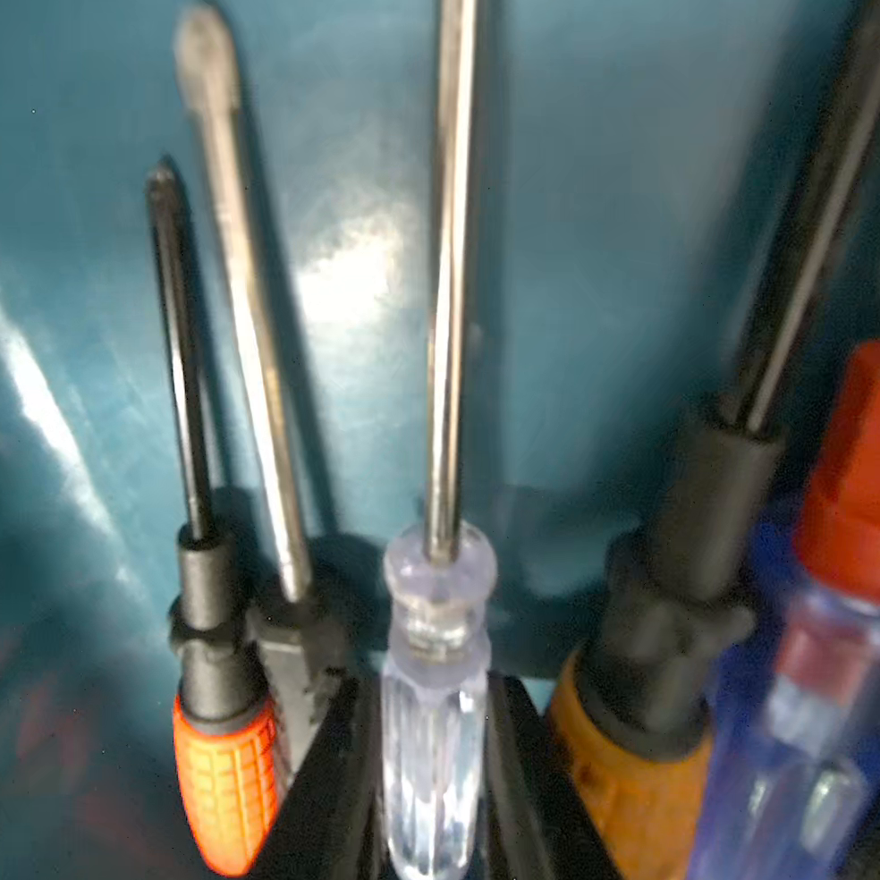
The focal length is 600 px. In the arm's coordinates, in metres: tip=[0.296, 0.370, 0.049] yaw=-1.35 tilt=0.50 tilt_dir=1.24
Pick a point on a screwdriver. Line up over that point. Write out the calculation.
Screwdriver: at (432, 731)
Where the gripper would land: (440, 708)
Error right in the picture ≈ 0.001 m
Error up in the picture ≈ -0.001 m
Picture right, in the arm's axes = (cos(yaw), sin(yaw)) = (cos(-1.35), sin(-1.35)) = (0.219, -0.976)
Picture up, in the arm's axes = (-sin(yaw), cos(yaw)) = (0.976, 0.219)
Move = error right × picture right + error up × picture up = 0.001 × (0.219, -0.976) + (-0.001) × (0.976, 0.219) = (-0.001, -0.001) m
Goal = tip + move = (0.296, 0.370) + (-0.001, -0.001) = (0.295, 0.369) m
Length of the move = √((-0.001)² + (-0.001)²) = 0.001 m
Already lined up (within 0.02 m)? 0.001 < 0.02, so yes
